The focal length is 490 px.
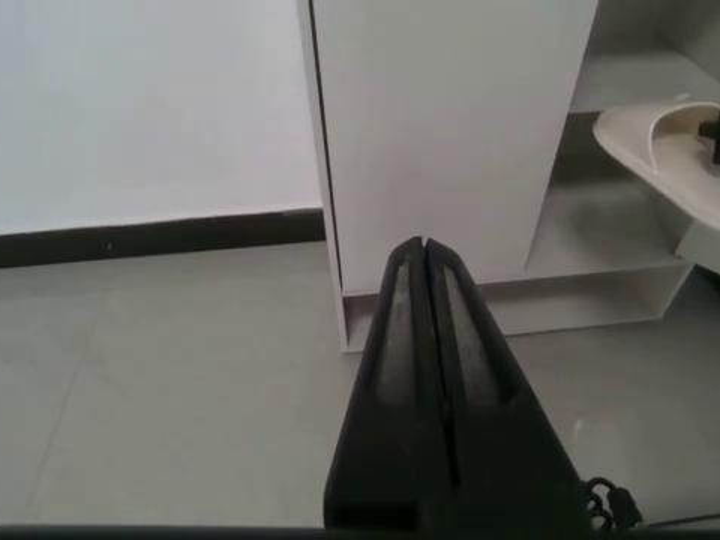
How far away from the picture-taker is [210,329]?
2.504 ft

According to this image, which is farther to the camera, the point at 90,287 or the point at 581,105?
the point at 90,287

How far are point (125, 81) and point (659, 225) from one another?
2.521 feet

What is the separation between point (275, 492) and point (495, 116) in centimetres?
50.5

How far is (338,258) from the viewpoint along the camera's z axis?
0.57 meters

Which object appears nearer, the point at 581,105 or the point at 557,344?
the point at 581,105

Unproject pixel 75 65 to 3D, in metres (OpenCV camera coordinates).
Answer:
(-0.369, -0.266, 0.654)

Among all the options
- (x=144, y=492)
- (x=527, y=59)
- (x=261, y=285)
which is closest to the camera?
(x=527, y=59)

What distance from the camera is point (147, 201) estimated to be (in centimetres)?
80.1

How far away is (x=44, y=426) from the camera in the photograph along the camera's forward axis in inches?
26.67

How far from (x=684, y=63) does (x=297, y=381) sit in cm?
66.2

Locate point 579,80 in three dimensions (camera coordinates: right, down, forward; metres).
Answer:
(0.257, -0.223, 0.563)

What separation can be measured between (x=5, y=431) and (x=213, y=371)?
10.99 inches

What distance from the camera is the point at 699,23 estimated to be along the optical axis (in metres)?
0.59

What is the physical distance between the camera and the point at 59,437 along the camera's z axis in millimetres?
667

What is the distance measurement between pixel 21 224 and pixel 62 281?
0.11 metres

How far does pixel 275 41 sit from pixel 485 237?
0.38 metres

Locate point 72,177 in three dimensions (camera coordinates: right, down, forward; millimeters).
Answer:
(-434, -140, 762)

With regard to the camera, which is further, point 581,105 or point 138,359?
point 138,359

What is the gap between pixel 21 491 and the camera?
62.6cm

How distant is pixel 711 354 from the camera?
0.71 metres

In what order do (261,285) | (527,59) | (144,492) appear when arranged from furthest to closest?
1. (261,285)
2. (144,492)
3. (527,59)

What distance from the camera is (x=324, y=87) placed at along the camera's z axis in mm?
425
